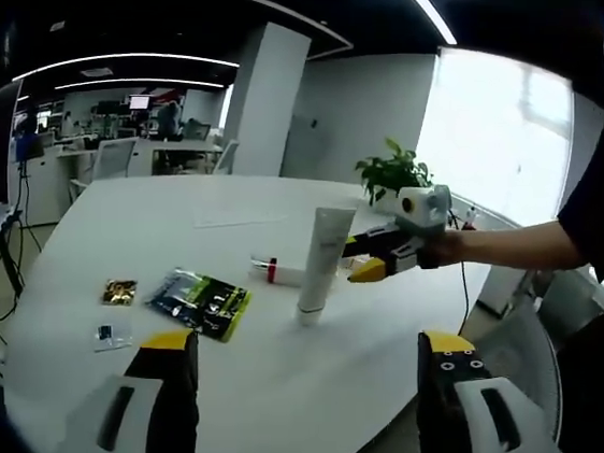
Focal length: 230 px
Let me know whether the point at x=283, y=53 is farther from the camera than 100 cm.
yes
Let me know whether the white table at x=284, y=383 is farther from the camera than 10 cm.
yes
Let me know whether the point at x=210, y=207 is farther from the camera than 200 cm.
no
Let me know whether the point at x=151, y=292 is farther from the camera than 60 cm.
no
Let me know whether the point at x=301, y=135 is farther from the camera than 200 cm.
yes
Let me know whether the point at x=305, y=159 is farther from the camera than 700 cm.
no
